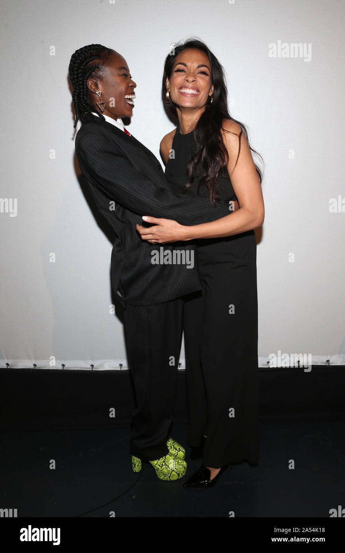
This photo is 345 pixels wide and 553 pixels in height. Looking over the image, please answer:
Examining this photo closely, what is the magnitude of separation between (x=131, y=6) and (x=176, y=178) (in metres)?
1.03

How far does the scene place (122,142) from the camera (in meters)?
1.63

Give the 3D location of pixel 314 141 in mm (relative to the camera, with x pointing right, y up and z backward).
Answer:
(782, 743, -2299)

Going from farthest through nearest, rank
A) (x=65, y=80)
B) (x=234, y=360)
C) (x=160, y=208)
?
(x=65, y=80), (x=234, y=360), (x=160, y=208)

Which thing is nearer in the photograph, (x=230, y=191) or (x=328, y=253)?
(x=230, y=191)

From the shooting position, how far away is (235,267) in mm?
1803

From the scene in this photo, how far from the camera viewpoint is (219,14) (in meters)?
2.16

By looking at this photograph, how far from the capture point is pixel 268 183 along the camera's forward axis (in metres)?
2.33

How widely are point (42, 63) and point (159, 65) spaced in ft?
2.03

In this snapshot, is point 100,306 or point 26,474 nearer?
point 26,474

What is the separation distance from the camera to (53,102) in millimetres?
2223

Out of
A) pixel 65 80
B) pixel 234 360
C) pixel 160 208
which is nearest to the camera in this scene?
pixel 160 208

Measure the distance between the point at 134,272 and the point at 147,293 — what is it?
10 cm

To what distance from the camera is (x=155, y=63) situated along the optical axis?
2176 mm

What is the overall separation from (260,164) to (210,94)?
61 cm

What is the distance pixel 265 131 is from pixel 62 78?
1.12 meters

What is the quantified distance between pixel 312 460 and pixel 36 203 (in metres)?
1.99

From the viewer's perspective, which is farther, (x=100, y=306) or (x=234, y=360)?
(x=100, y=306)

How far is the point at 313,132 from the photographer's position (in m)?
2.29

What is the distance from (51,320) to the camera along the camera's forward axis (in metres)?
2.46

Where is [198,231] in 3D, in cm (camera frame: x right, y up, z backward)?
(10, 17, -160)

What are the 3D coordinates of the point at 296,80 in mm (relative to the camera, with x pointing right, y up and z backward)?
(662, 1051, -2234)

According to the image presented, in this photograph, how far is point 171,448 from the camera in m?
2.00
